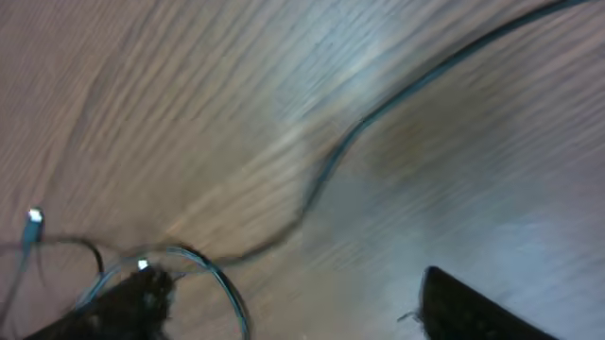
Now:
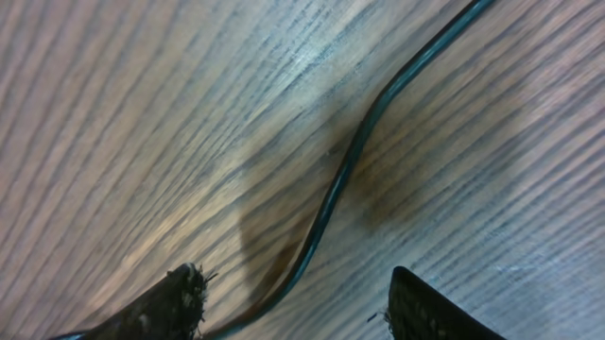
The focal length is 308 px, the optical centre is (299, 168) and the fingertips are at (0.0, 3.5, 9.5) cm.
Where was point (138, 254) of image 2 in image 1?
[201, 205]
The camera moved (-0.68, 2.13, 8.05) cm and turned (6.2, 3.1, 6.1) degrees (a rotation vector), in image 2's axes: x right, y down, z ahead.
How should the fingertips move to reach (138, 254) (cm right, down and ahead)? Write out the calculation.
Match in image 1: (201, 205)
Lens distortion: small
Without the rotation = (201, 205) rotated by (-6.2, -3.1, -6.1) degrees = (187, 252)
Parallax in x = 187 - 138 = 49 px
Pixels from centre = 187 - 299 = -112 px
Depth = (focal length * move right - pixels from centre * move ahead) / parallax = (308 * (-0.68) - (-112) * 8.05) / 49 = (-209.44 - (-901.6)) / 49 = 692.16 / 49 = 14.1 cm
Right of the camera = (x - centre x) * depth / focal length = (138 - 299) * 14.1 / 308 = -7.4 cm
Down from the camera = (y - centre y) * depth / focal length = (254 - 168) * 14.1 / 308 = 3.9 cm
From the fingertips = (right, down, depth) - fingertips = (-7.4, 3.9, 14.1) - (0.0, 3.5, 9.5) = (-7.4, 0.4, 4.6) cm
Is that point where the fingertips would close? no
